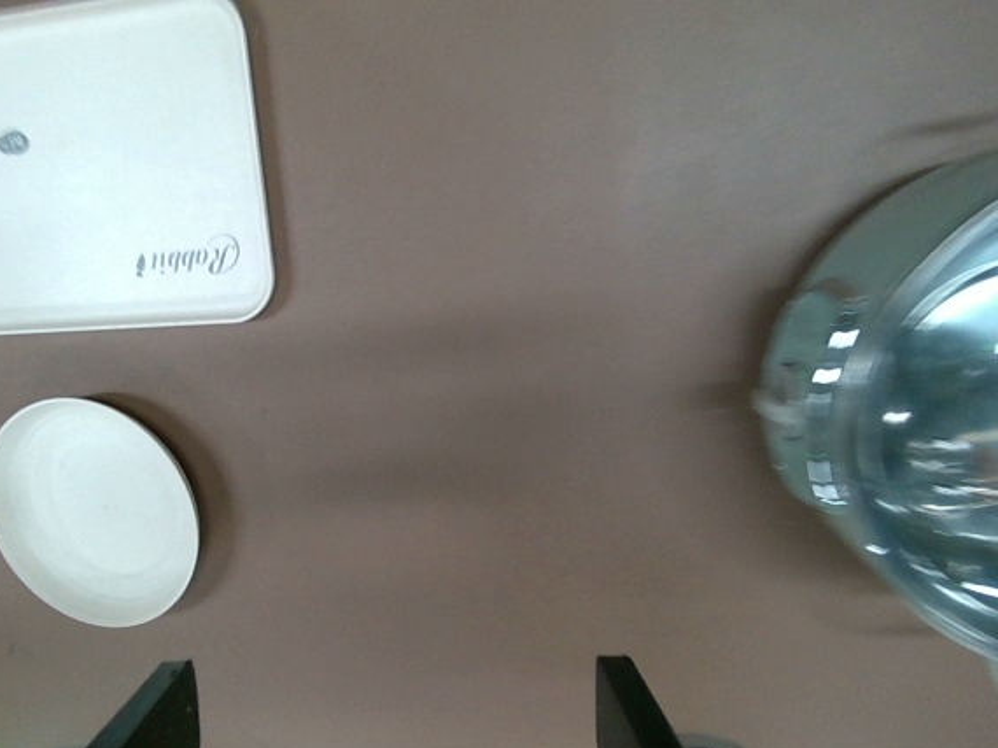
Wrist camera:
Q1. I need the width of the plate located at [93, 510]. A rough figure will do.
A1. Approx. 8 inches.

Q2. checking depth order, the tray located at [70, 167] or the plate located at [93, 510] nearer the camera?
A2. The tray.

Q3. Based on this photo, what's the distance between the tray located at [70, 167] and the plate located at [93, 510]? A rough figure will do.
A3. Approx. 11 inches.

